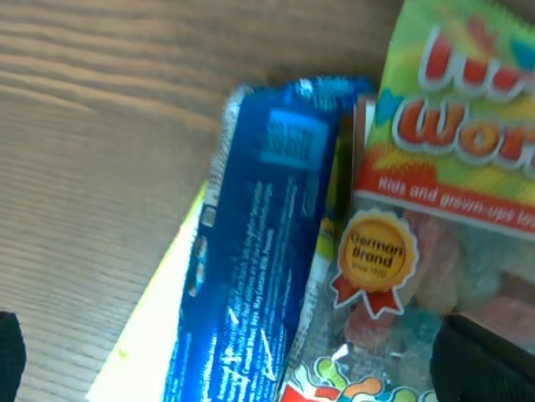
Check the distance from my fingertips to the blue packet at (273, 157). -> 7 centimeters
